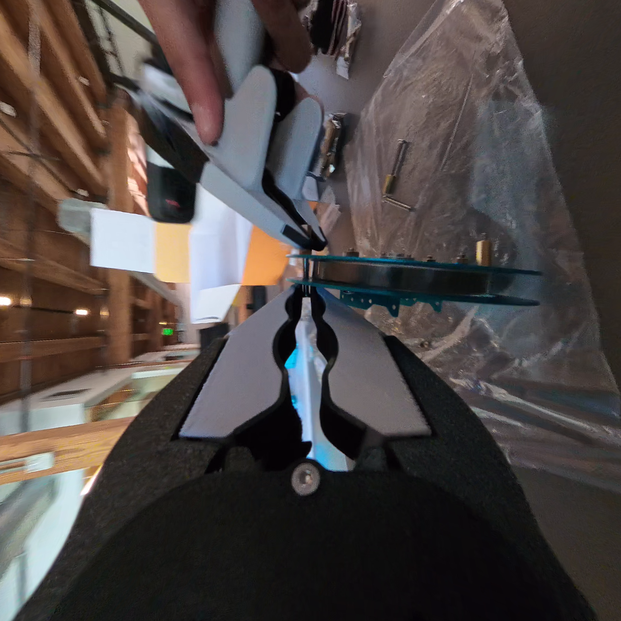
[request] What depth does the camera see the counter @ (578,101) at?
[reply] That's 11.6 centimeters.
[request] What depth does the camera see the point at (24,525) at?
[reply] That's 236.7 centimeters.
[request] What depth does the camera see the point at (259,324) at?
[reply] That's 10.1 centimeters.
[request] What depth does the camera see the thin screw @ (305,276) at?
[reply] That's 13.5 centimeters.
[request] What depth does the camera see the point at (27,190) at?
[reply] That's 376.2 centimeters.
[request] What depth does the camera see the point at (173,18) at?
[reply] That's 12.1 centimeters.
